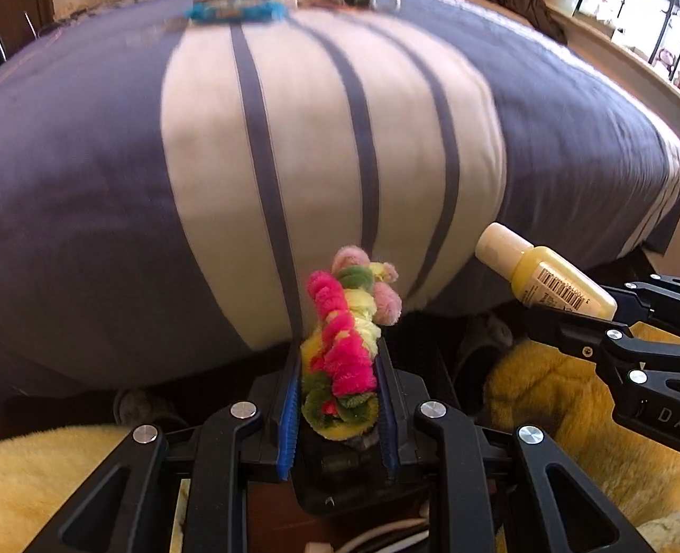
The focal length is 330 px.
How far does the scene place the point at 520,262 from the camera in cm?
14.3

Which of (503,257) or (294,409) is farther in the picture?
(503,257)

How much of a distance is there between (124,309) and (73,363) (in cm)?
11.1

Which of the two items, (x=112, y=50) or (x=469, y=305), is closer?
(x=112, y=50)

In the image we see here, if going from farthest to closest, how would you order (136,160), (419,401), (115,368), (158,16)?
1. (158,16)
2. (115,368)
3. (136,160)
4. (419,401)

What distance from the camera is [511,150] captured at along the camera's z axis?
186 mm

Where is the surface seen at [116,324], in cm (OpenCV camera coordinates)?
(-15.0, 3.4, 18.1)

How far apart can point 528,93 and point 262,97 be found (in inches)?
7.70

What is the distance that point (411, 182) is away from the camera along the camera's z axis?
0.585 feet

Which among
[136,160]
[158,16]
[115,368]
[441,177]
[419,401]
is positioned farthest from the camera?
[158,16]

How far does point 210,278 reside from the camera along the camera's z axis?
0.180 meters

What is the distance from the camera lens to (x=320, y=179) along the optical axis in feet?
0.534

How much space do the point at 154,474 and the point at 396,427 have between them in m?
0.059

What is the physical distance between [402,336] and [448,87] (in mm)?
273

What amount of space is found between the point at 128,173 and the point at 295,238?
0.322 ft

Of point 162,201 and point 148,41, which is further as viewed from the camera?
point 148,41

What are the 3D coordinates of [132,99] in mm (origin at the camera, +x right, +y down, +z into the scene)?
(-115, -97, 133)

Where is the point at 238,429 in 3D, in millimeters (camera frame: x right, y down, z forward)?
(-25, 37, 71)

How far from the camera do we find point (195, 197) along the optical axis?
147mm

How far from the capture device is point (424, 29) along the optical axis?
0.736 feet

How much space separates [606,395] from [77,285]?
470mm

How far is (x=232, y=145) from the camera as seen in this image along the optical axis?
143 millimetres

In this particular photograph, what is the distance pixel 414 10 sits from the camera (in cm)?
31.8
